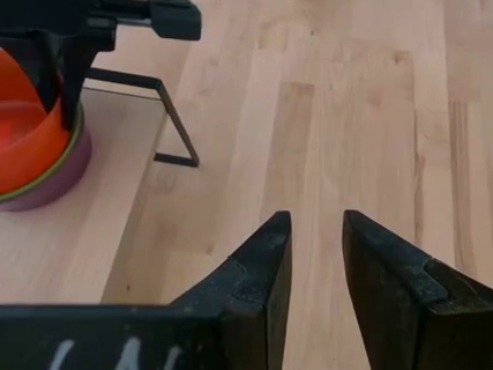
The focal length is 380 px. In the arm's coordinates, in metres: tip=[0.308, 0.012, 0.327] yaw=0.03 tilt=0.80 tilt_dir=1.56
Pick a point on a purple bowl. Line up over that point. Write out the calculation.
Purple bowl: at (52, 179)
Going straight down, the gripper lands at: (285, 314)
Gap right in the picture: about -0.180 m
Gap up in the picture: about 0.080 m
Picture right, in the arm's axes = (cos(yaw), sin(yaw)) = (cos(0.03), sin(0.03)) = (1.000, 0.030)
Picture up, in the arm's axes = (-sin(yaw), cos(yaw)) = (-0.030, 1.000)
Move = gap right * picture right + gap up * picture up = -0.180 * (1.000, 0.030) + 0.080 * (-0.030, 1.000) = (-0.182, 0.075) m
Goal = tip + move = (0.308, 0.012) + (-0.182, 0.075) = (0.126, 0.087) m
Length of the move = sqrt((-0.182)^2 + 0.075^2) = 0.197 m
Lined up before the move (within 0.02 m)? 0.197 >= 0.02, so no
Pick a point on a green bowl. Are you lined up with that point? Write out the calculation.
Green bowl: at (74, 138)
Going straight down, the gripper lands at: (285, 314)
Gap right in the picture: about -0.167 m
Gap up in the picture: about 0.111 m
Picture right, in the arm's axes = (cos(yaw), sin(yaw)) = (cos(0.03), sin(0.03)) = (1.000, 0.030)
Picture up, in the arm's axes = (-sin(yaw), cos(yaw)) = (-0.030, 1.000)
Move = gap right * picture right + gap up * picture up = -0.167 * (1.000, 0.030) + 0.111 * (-0.030, 1.000) = (-0.170, 0.106) m
Goal = tip + move = (0.308, 0.012) + (-0.170, 0.106) = (0.138, 0.118) m
Length of the move = sqrt((-0.170)^2 + 0.106^2) = 0.200 m
Lined up (within 0.02 m)? 0.200 >= 0.02, so no
